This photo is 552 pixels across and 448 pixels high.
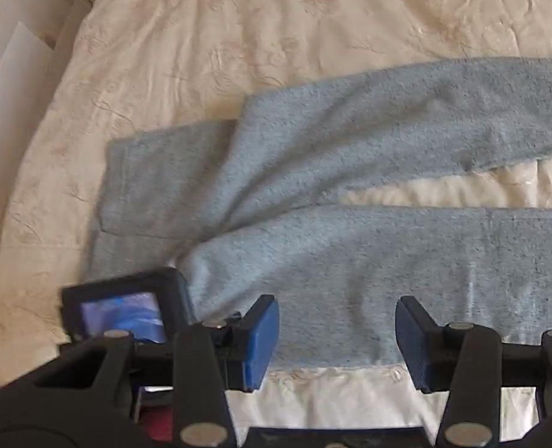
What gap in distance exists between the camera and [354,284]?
1.653 feet

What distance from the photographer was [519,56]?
1.654 ft

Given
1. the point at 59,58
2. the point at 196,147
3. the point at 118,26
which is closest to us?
the point at 196,147

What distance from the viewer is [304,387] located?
489mm

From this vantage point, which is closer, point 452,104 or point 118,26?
point 452,104

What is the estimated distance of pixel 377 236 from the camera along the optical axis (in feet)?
1.671

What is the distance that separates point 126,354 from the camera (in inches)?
3.35

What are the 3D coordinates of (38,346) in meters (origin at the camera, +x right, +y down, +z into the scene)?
(-0.363, 0.186, 0.596)

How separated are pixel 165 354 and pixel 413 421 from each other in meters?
0.429

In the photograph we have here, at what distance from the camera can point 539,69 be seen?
1.597ft

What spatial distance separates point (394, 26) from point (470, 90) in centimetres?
15.9

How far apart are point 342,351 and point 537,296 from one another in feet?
0.739

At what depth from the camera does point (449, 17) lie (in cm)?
55.7

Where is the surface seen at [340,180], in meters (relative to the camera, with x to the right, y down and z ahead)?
(0.077, -0.051, 0.529)

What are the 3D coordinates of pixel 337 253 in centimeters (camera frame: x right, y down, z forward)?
(7.1, 3.4, 51.7)

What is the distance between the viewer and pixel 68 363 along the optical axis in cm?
8.1

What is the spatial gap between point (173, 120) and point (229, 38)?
165mm

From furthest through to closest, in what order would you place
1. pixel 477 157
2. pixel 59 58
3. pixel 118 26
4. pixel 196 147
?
pixel 59 58 → pixel 118 26 → pixel 196 147 → pixel 477 157

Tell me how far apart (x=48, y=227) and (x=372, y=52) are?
0.584m

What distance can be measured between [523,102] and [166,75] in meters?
0.551

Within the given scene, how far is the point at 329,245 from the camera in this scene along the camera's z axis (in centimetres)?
52.1

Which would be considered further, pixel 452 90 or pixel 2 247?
pixel 2 247

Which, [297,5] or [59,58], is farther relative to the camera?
[59,58]
